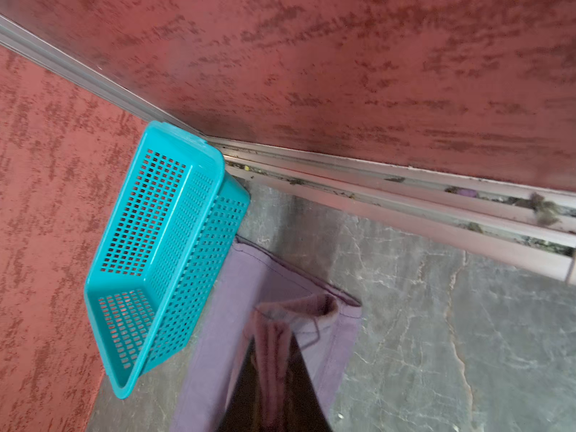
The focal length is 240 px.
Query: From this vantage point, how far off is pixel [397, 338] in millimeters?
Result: About 257 millimetres from the camera.
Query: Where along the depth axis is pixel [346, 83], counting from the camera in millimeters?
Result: About 196 millimetres from the camera.
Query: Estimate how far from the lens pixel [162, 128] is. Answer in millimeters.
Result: It's about 389 millimetres away.
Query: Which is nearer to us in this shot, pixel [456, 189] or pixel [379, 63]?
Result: Pixel [379, 63], I think.
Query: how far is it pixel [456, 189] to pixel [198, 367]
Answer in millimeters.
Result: I'd say 442 millimetres.
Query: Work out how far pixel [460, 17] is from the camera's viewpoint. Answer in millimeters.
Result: Maybe 118 millimetres.
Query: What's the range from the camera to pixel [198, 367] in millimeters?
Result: Around 395 millimetres.
